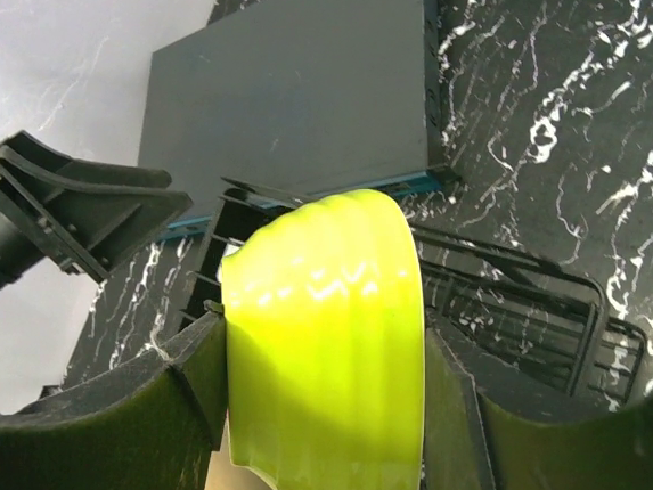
From where the picture was taken, the surface at (41, 333) is about 758mm away.
Measured point to point, the surface at (474, 274) and the surface at (97, 482) are 415mm apart.
In the real scene, the surface at (74, 197) and the surface at (400, 144) are separated by 284mm, point to point.
Taking the surface at (97, 482) as the reference, the surface at (161, 372) is farther away by 27mm.
From the lens, the surface at (74, 197) is about 331mm away.
The depth of the surface at (400, 144) is 475mm.
Between the surface at (474, 274) and the surface at (30, 365), the one lying at greater depth is the surface at (30, 365).
The distance from the surface at (30, 365) to the surface at (41, 333) is 52mm.
